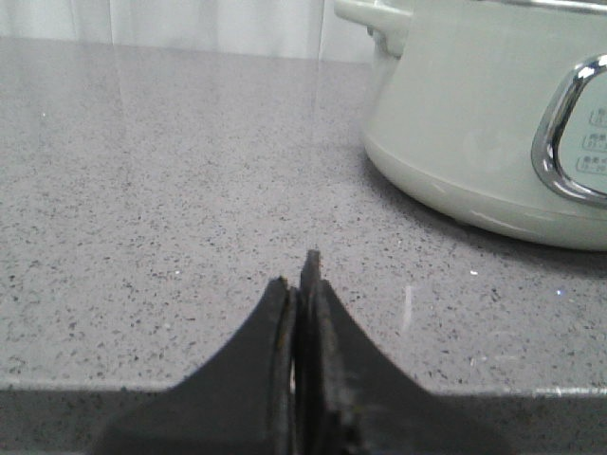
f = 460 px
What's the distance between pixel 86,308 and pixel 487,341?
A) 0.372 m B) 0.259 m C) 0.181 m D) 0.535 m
C
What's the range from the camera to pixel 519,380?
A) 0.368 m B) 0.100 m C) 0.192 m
C
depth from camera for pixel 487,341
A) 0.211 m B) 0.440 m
A
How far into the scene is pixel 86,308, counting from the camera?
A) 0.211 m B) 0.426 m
A
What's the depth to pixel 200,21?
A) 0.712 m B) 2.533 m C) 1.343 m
A
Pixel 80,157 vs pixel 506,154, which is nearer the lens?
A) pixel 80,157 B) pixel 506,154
B
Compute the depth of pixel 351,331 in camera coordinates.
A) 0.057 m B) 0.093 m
B
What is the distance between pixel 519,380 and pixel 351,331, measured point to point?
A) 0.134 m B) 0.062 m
A
